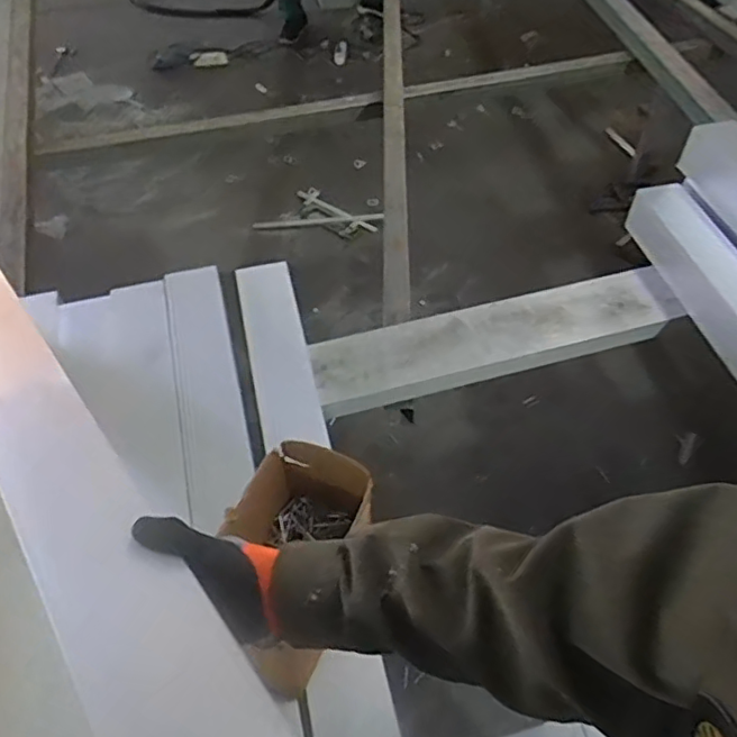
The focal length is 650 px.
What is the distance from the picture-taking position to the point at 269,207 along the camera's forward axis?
2586mm

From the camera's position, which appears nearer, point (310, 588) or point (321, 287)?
point (310, 588)

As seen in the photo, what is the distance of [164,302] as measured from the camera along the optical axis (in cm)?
118.1

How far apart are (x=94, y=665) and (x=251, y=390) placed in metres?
0.675

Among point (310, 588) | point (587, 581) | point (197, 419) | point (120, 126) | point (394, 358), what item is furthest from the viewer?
point (120, 126)

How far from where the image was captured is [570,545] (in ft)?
1.427

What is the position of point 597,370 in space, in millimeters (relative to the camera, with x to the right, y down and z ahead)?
(680, 5, 1938)

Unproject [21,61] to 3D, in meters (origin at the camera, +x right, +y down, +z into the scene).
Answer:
(-1.033, -0.916, 1.941)

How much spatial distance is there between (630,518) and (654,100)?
8.558 feet

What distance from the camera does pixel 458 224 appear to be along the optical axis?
229.8cm

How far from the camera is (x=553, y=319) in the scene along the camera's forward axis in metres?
1.290

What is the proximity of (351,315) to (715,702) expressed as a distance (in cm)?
178.1

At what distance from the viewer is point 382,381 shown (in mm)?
1193

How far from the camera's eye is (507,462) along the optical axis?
1.809 m

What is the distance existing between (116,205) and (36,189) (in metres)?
0.265

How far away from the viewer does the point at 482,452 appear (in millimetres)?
1811

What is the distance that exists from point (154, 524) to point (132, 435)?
0.577m

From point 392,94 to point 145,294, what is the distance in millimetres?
998

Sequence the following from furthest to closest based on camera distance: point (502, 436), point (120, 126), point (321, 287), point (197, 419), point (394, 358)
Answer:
point (120, 126), point (321, 287), point (502, 436), point (394, 358), point (197, 419)

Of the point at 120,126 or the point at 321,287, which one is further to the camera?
the point at 120,126

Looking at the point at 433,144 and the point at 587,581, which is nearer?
the point at 587,581

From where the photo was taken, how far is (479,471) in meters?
1.784

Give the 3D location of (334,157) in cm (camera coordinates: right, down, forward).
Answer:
(-13.1, -80.3, 248.3)
